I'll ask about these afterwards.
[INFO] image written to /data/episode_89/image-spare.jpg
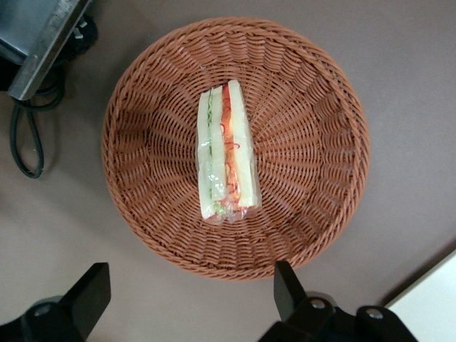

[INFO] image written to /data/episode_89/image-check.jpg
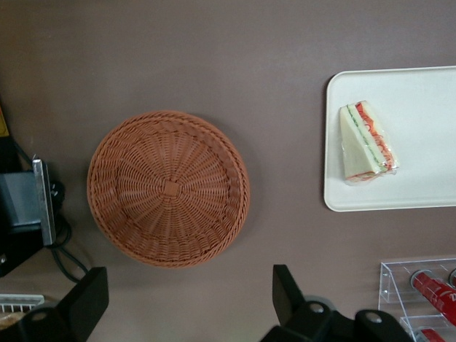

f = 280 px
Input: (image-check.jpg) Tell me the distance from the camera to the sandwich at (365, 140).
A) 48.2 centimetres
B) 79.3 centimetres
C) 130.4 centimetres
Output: A
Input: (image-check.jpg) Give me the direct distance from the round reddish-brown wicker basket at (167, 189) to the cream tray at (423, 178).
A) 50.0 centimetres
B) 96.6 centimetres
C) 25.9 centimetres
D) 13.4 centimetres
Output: A
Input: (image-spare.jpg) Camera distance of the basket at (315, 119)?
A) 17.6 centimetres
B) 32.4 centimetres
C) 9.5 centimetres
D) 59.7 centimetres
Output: B
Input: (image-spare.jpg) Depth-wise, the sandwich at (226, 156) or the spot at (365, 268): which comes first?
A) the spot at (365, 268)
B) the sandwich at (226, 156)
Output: B
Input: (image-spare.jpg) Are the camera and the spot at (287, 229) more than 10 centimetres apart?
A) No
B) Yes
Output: B
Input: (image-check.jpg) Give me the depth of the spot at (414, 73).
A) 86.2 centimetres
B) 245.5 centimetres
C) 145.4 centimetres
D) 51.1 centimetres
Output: D
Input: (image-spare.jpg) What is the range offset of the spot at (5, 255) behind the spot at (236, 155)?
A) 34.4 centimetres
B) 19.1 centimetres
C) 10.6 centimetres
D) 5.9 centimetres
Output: B
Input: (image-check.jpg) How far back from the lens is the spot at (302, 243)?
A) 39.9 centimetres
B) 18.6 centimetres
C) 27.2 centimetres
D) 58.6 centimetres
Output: D
